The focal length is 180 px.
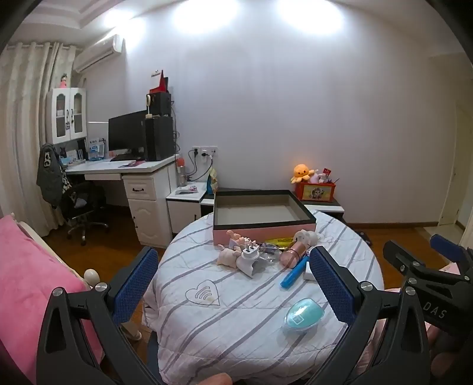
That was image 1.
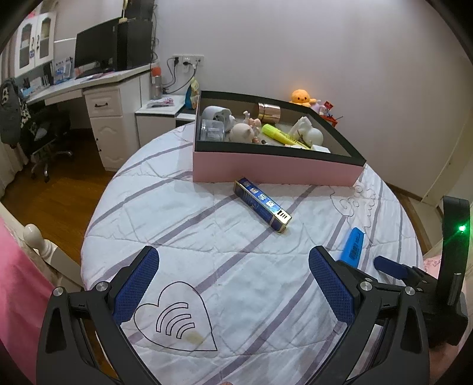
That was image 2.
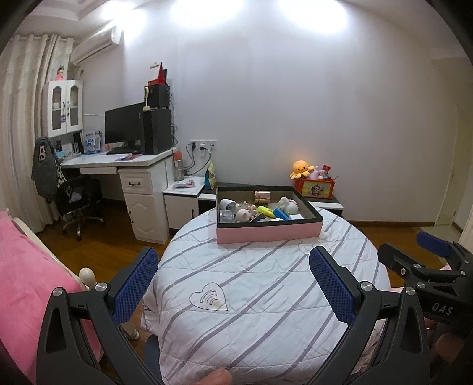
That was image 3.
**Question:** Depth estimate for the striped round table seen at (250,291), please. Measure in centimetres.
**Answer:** 30.0

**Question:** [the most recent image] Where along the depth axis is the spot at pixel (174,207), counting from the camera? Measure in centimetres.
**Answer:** 144.6

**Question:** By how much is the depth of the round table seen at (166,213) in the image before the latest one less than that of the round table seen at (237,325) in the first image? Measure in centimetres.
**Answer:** 5.6

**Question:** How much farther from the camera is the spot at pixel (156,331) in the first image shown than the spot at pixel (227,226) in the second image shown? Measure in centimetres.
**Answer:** 7.1

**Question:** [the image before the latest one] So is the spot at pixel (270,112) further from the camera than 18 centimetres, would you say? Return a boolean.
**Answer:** true

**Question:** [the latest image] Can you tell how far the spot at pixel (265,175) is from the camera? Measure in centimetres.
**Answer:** 164.2

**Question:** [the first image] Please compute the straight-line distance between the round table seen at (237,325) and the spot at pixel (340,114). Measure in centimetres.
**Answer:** 174.9

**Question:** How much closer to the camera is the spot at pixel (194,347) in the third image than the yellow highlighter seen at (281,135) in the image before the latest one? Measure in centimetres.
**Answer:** 12.6

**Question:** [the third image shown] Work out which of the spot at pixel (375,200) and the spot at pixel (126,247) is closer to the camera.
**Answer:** spot at pixel (126,247)

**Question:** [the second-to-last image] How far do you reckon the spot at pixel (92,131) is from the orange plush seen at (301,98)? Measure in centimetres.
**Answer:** 204.6

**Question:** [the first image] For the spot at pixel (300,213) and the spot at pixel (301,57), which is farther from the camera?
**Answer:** spot at pixel (301,57)

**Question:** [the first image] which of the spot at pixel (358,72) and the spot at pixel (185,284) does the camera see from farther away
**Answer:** spot at pixel (358,72)

